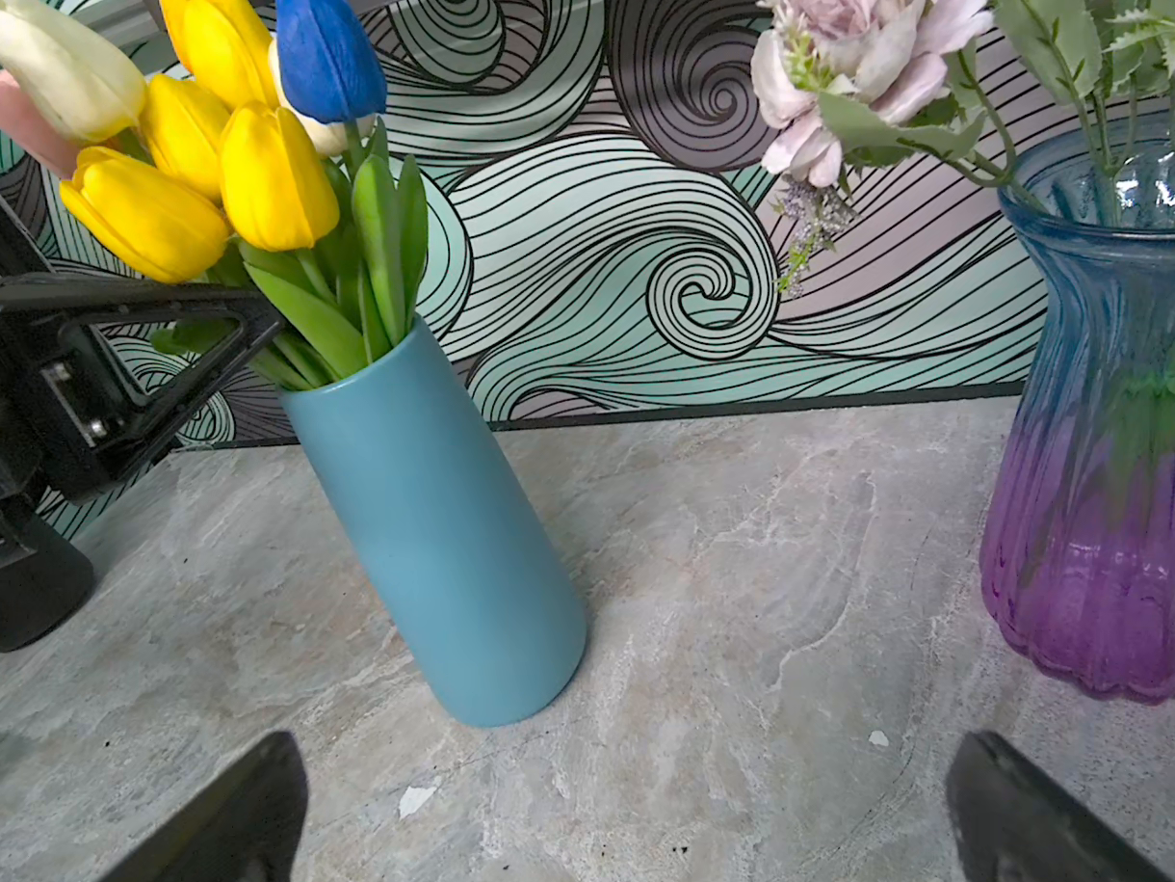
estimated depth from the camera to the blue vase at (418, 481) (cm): 28.2
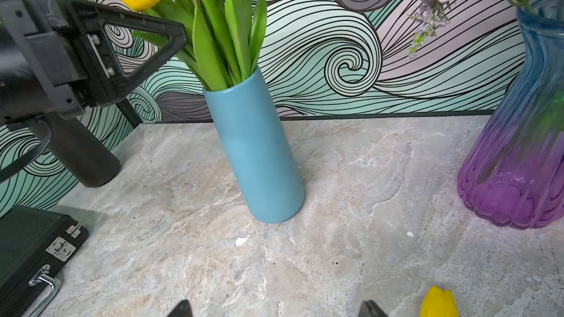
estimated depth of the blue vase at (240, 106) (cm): 27.0
